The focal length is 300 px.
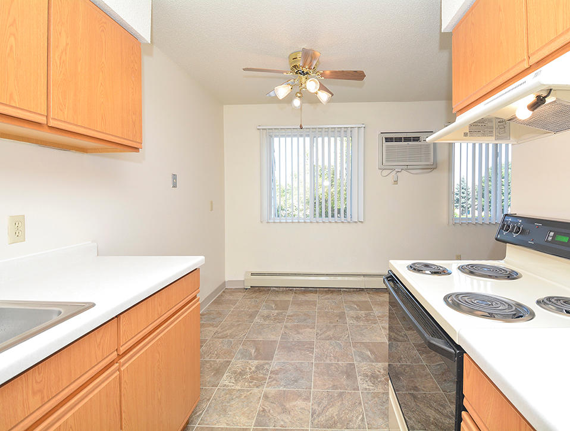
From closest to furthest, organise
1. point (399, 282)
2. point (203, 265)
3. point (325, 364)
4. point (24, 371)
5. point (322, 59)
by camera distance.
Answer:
point (24, 371) → point (399, 282) → point (325, 364) → point (322, 59) → point (203, 265)

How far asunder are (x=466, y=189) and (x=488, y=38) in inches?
127

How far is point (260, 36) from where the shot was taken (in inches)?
95.4

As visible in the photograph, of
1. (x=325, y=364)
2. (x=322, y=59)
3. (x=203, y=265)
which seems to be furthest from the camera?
(x=203, y=265)

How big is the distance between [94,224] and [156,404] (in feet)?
3.82

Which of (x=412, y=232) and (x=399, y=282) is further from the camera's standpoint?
(x=412, y=232)

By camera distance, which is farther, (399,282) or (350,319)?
(350,319)

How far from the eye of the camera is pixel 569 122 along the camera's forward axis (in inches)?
47.2

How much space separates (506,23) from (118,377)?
6.56ft

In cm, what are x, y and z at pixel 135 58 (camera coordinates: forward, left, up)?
(162, 81, 86)

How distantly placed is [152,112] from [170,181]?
0.64m

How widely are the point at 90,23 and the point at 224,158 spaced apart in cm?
309

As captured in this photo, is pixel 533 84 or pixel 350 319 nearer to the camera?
pixel 533 84

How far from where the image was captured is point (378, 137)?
4223mm

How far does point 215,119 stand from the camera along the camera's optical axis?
403cm

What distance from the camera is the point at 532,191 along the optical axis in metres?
1.56

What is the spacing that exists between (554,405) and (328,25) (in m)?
2.52

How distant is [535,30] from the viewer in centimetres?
104

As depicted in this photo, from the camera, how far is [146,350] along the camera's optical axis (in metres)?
1.21

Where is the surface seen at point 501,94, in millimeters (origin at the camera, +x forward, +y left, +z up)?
(1025, -747, 416)

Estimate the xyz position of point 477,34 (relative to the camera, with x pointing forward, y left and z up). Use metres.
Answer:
(1.39, -0.90, 0.85)

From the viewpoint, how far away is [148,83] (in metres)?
2.48

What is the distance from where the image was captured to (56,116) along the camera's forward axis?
115 centimetres
